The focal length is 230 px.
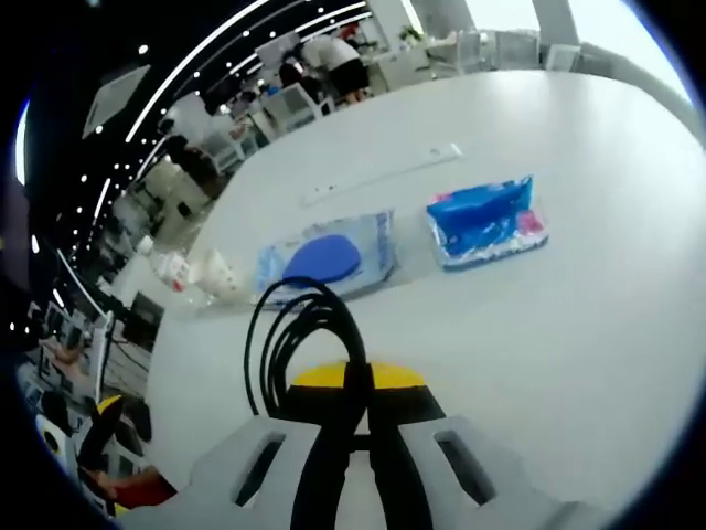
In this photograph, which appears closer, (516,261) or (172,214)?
(516,261)

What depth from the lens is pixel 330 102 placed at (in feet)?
6.618

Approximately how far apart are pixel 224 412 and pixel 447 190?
0.428 meters

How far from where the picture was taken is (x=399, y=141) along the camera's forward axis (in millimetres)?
427

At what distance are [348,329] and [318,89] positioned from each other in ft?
8.128

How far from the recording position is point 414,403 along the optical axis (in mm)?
71

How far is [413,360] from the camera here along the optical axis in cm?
19.0

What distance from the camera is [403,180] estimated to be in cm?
34.4

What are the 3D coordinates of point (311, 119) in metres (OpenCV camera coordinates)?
(-0.445, -1.360, 1.940)

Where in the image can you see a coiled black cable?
(296, 337)

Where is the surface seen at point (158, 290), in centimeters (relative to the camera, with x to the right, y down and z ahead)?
(-159.7, 24.4, 135.6)

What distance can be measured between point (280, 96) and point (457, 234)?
2.298 m

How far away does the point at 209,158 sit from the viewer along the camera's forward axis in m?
2.226

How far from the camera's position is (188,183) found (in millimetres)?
3459

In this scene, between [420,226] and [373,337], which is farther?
[420,226]

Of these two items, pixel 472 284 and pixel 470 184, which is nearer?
pixel 472 284

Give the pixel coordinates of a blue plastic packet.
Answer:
(485, 220)

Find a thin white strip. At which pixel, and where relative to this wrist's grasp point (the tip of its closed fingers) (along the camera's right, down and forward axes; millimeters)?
(381, 175), offset (28, -200, 250)

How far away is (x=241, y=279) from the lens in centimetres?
36.7

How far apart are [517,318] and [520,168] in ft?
0.753
